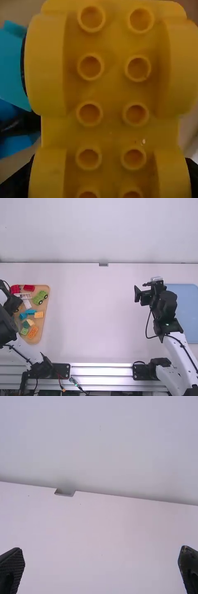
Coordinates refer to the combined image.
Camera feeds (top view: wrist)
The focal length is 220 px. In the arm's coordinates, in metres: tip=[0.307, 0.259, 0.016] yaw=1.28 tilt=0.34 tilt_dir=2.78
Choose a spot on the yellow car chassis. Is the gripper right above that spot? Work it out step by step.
Yellow car chassis: at (112, 92)
Where the gripper would land: (108, 173)
Gap right in the image ≈ 0.001 m
Gap up in the image ≈ 0.037 m
Image right, in the arm's axes = (cos(yaw), sin(yaw)) = (cos(1.28), sin(1.28)) = (0.287, 0.958)
Image up, in the arm's axes = (-sin(yaw), cos(yaw)) = (-0.958, 0.287)
Move = gap right × image right + gap up × image up = 0.001 × (0.287, 0.958) + 0.037 × (-0.958, 0.287) = (-0.035, 0.012) m
New position = tip + move = (0.307, 0.259) + (-0.035, 0.012) = (0.272, 0.271) m
Distance to move = √((-0.035)² + 0.012²) = 0.037 m
Lined up (within 0.02 m)? 0.037 ≥ 0.02, so no
